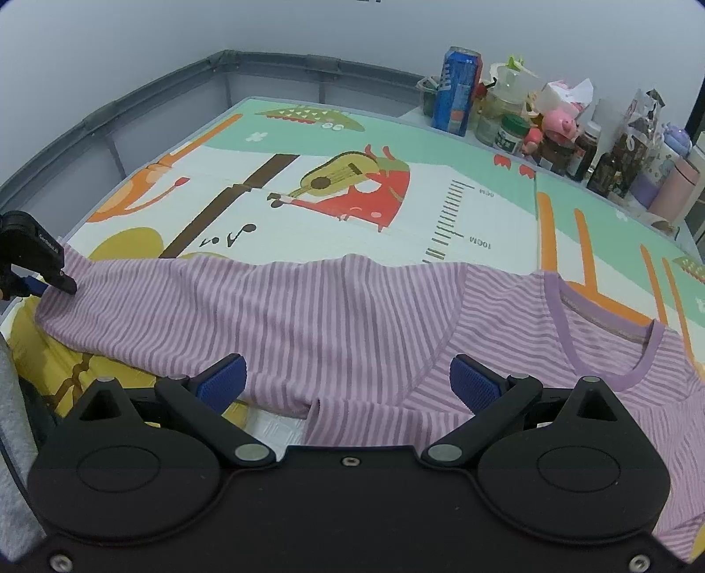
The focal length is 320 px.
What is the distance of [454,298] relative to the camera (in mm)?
279

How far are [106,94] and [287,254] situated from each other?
1.30 m

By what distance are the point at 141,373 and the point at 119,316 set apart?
0.211ft

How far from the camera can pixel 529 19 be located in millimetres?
753

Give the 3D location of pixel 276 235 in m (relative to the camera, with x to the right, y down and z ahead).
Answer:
(-0.075, -0.041, 0.329)

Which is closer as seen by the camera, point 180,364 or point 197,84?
point 180,364

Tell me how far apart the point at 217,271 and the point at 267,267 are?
0.05m

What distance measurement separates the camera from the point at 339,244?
32.4 cm

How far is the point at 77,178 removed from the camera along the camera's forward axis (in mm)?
948

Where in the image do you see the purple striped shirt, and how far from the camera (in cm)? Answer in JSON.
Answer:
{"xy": [308, 304], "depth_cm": 26.7}

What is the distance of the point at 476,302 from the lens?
27.9cm

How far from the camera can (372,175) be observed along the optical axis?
0.43 m

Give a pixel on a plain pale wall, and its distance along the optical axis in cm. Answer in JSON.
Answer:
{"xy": [132, 39], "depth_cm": 85.8}

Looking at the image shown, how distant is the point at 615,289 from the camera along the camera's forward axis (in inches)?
12.80

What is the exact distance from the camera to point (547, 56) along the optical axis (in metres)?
0.82

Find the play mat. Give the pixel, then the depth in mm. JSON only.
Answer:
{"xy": [485, 176], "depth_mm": 451}

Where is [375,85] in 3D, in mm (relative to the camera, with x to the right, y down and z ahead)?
(107, -791, 1212)

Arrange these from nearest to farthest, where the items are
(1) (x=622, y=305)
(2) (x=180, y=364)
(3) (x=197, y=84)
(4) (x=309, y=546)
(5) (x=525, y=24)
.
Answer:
1. (4) (x=309, y=546)
2. (2) (x=180, y=364)
3. (1) (x=622, y=305)
4. (5) (x=525, y=24)
5. (3) (x=197, y=84)

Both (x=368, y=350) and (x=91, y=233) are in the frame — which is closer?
(x=368, y=350)

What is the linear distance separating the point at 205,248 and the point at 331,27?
1301 mm
